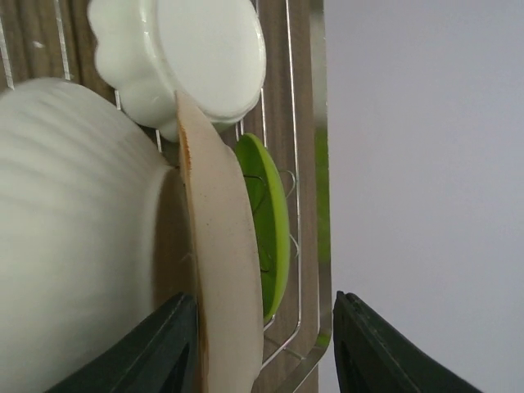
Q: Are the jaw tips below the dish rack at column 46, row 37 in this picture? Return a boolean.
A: true
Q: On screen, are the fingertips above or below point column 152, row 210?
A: below
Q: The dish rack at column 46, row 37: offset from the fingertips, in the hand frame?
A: left: 5.6 inches, up: 3.1 inches, forward: 6.1 inches
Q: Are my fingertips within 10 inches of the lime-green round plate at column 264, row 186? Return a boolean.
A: true
